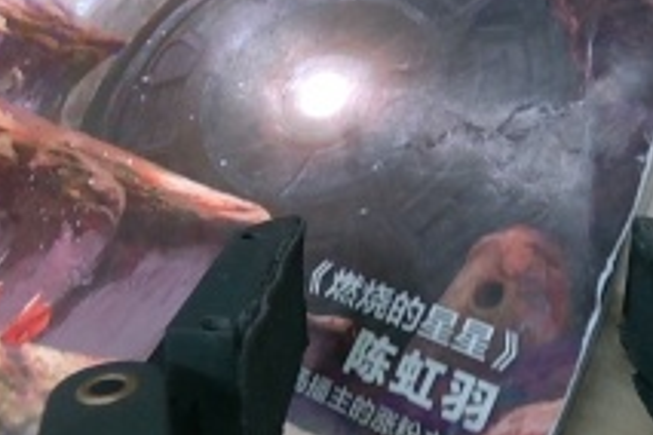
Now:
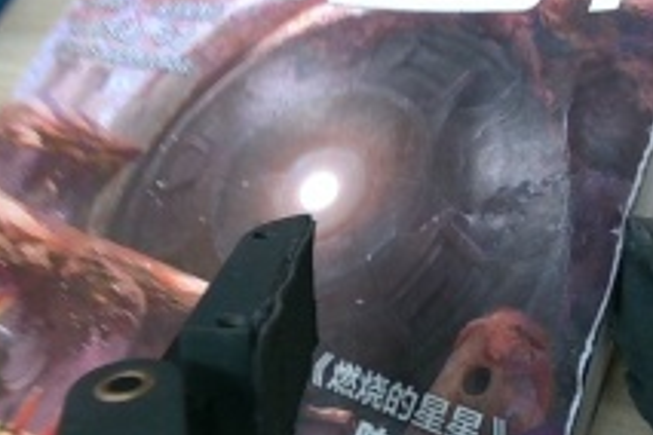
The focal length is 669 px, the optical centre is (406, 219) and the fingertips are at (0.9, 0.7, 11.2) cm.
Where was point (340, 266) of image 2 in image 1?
[343, 175]
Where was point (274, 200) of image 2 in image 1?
[273, 105]
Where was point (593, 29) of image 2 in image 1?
out of view
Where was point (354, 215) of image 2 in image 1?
[359, 124]
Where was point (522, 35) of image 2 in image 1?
out of view
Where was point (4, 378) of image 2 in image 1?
out of view
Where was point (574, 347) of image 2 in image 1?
[593, 266]
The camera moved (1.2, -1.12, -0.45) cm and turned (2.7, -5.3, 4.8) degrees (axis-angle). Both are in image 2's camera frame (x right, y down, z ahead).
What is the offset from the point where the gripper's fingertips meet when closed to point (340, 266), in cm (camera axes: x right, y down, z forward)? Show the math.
Match in image 1: (343, 175)
Lens distortion: small
Without the rotation = (343, 175) rotated by (-2.7, 5.3, -4.8) degrees = (403, 210)
Disparity in x = 403 - 340 = 63 px
Pixels from centre = 403 - 406 = -3 px
Depth = (focal length · move right - pixels from centre · move ahead) / disparity = (669 · 1.2 - (-3) · (-0.45)) / 63 = (802.8 - 1.35) / 63 = 801.45 / 63 = 12.7 cm
Right of the camera = (x - centre x) · depth / focal length = (340 - 406) · 12.7 / 669 = -1.3 cm
Down from the camera = (y - centre y) · depth / focal length = (266 - 219) · 12.7 / 669 = 0.9 cm
From the fingertips = (right, down, depth) - fingertips = (-1.3, 0.9, 12.7) - (0.9, 0.7, 11.2) = (-2.2, 0.2, 1.5) cm
Is that point where the fingertips would close? maybe
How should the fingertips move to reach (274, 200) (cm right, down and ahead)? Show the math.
Match in image 1: (273, 105)
Lens distortion: small
Without the rotation = (273, 105) rotated by (-2.7, 5.3, -4.8) degrees = (329, 147)
Disparity in x = 329 - 274 = 55 px
Pixels from centre = 329 - 406 = -77 px
Depth = (focal length · move right - pixels from centre · move ahead) / disparity = (669 · 1.2 - (-77) · (-0.45)) / 55 = (802.8 - 34.65) / 55 = 768.15 / 55 = 14.0 cm
Right of the camera = (x - centre x) · depth / focal length = (274 - 406) · 14.0 / 669 = -2.8 cm
Down from the camera = (y - centre y) · depth / focal length = (200 - 219) · 14.0 / 669 = -0.4 cm
From the fingertips = (right, down, depth) - fingertips = (-2.8, -0.4, 14.0) - (0.9, 0.7, 11.2) = (-3.7, -1.1, 2.8) cm
Is that point where the fingertips would close? no
